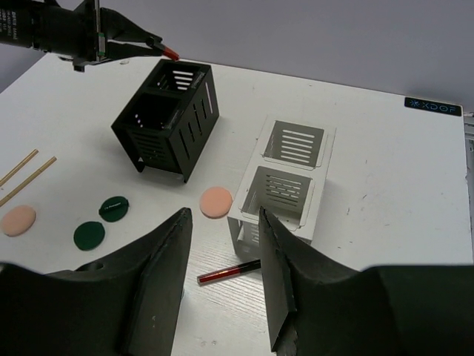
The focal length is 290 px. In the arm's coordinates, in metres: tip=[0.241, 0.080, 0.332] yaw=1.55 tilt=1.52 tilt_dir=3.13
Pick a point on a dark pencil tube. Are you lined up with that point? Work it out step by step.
Dark pencil tube: at (234, 271)
Going straight down, the gripper lands at: (252, 327)
Error right in the image: about -0.026 m
Error up in the image: about 0.076 m
Image right, in the arm's axes = (cos(yaw), sin(yaw)) = (cos(1.55), sin(1.55)) = (0.021, 1.000)
Image up, in the arm's axes = (-sin(yaw), cos(yaw)) = (-1.000, 0.021)
Move = error right * image right + error up * image up = -0.026 * (0.021, 1.000) + 0.076 * (-1.000, 0.021) = (-0.077, -0.024) m
Goal = tip + move = (0.241, 0.080) + (-0.077, -0.024) = (0.164, 0.056) m
Distance to move = sqrt((-0.077)^2 + (-0.024)^2) = 0.081 m
Lined up (within 0.02 m)? 0.081 >= 0.02, so no
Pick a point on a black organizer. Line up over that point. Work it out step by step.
Black organizer: at (157, 107)
Going straight down, the gripper lands at: (252, 327)
Error right in the image: about -0.162 m
Error up in the image: about 0.347 m
Image right, in the arm's axes = (cos(yaw), sin(yaw)) = (cos(1.55), sin(1.55)) = (0.021, 1.000)
Image up, in the arm's axes = (-sin(yaw), cos(yaw)) = (-1.000, 0.021)
Move = error right * image right + error up * image up = -0.162 * (0.021, 1.000) + 0.347 * (-1.000, 0.021) = (-0.350, -0.155) m
Goal = tip + move = (0.241, 0.080) + (-0.350, -0.155) = (-0.109, -0.075) m
Distance to move = sqrt((-0.350)^2 + (-0.155)^2) = 0.383 m
Lined up to begin with (within 0.02 m)? 0.383 >= 0.02, so no
